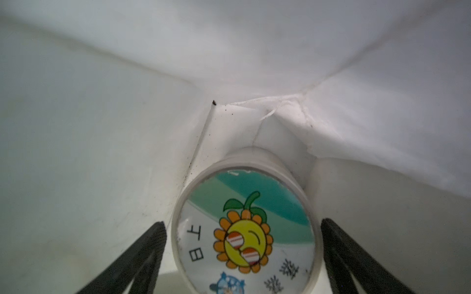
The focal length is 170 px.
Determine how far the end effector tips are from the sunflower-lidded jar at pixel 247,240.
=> 0.3 centimeters
